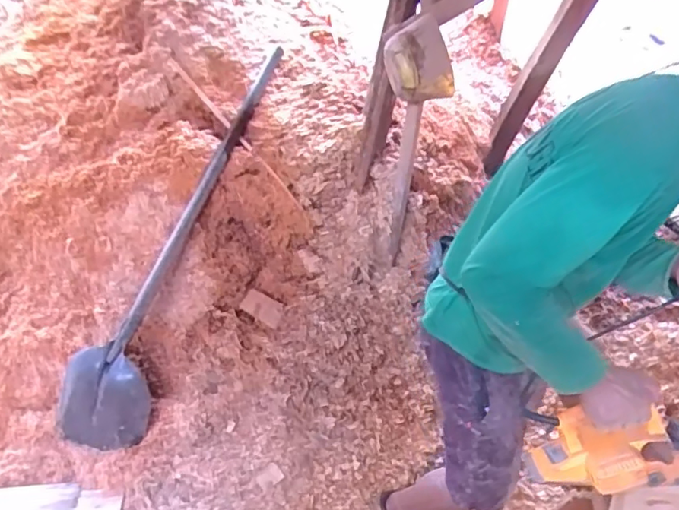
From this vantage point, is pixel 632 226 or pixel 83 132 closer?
pixel 632 226

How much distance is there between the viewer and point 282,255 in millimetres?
1733

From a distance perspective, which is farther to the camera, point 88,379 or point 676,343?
point 676,343

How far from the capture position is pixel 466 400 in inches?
39.84

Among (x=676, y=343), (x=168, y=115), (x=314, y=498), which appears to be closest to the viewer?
(x=314, y=498)

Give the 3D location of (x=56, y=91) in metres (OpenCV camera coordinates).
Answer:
(-0.922, -0.527, 1.942)

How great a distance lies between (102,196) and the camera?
5.742 ft

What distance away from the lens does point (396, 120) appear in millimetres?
2036

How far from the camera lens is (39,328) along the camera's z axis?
5.550 feet

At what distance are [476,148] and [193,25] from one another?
4.244ft

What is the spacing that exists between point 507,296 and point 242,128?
3.919ft

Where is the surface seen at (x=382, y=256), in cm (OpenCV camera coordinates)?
(14.2, 0.9, 181.1)

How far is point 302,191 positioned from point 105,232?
1.999 ft

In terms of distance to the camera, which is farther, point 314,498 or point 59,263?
point 59,263

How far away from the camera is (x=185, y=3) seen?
1.87m

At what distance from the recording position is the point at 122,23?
193.6cm

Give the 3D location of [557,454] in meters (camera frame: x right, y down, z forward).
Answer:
(0.359, 0.328, 0.865)

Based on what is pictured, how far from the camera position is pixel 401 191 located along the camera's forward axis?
180.2 centimetres

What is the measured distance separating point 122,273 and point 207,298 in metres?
0.26

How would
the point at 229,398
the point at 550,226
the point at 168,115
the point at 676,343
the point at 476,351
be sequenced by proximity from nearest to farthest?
1. the point at 550,226
2. the point at 476,351
3. the point at 229,398
4. the point at 168,115
5. the point at 676,343

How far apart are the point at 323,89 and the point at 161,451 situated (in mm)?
1238

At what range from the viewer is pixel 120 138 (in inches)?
72.21

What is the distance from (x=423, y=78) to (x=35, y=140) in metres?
1.26
